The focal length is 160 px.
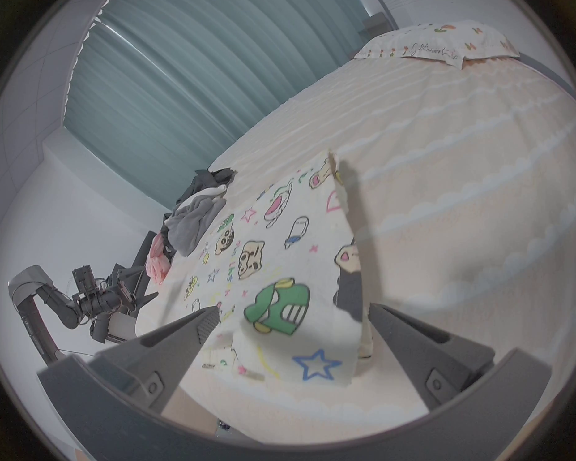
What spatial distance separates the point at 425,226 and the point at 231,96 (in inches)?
65.07

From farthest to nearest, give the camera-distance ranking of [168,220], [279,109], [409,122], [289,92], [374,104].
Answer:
1. [289,92]
2. [279,109]
3. [168,220]
4. [374,104]
5. [409,122]

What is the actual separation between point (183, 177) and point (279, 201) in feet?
6.936

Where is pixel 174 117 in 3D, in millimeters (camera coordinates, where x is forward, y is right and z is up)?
(1172, -1130, 1113)

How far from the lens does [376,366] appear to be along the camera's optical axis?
0.083 m

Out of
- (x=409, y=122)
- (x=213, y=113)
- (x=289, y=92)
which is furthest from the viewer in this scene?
(x=213, y=113)

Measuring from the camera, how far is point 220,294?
17.8 centimetres

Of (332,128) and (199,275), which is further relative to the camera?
(332,128)

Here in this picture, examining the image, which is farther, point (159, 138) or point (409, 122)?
point (159, 138)

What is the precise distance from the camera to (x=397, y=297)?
10.2cm

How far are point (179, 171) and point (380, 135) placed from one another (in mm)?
2156

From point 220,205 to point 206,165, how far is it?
1.549 metres

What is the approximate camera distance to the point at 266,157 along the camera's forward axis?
439mm

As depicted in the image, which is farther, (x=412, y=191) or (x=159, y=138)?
(x=159, y=138)

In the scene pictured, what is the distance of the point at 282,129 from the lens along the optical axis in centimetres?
52.6

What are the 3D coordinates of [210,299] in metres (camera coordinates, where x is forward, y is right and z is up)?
(0.188, -0.101, -0.090)

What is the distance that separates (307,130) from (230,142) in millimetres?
1399

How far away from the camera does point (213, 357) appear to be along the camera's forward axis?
16.0 centimetres

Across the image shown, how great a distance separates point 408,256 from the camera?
112 mm

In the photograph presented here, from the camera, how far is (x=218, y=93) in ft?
3.497

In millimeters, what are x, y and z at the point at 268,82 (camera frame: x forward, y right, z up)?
(1028, -168, 1228)

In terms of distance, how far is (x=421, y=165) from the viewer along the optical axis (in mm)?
138

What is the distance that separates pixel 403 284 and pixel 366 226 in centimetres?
6.7
